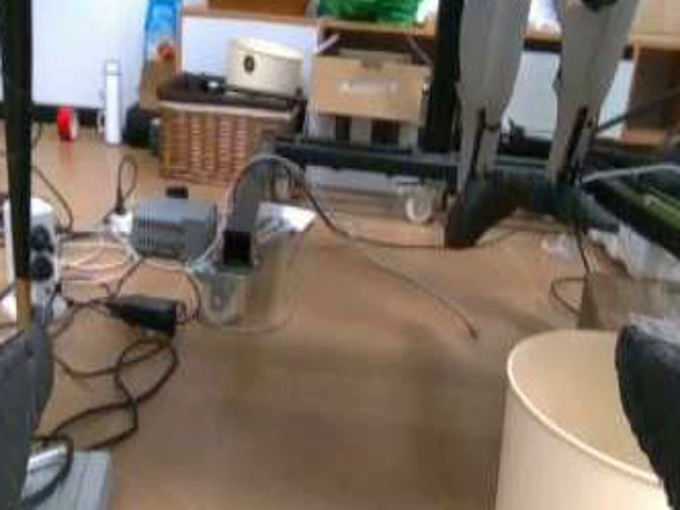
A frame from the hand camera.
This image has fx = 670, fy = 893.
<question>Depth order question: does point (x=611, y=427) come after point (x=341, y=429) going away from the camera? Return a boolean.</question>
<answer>False</answer>
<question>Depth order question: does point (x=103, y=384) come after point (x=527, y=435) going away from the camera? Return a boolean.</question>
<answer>True</answer>
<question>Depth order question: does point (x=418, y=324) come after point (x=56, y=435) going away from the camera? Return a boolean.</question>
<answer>True</answer>
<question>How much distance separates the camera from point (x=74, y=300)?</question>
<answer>1288 millimeters</answer>
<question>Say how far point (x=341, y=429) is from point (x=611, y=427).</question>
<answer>440 millimeters</answer>
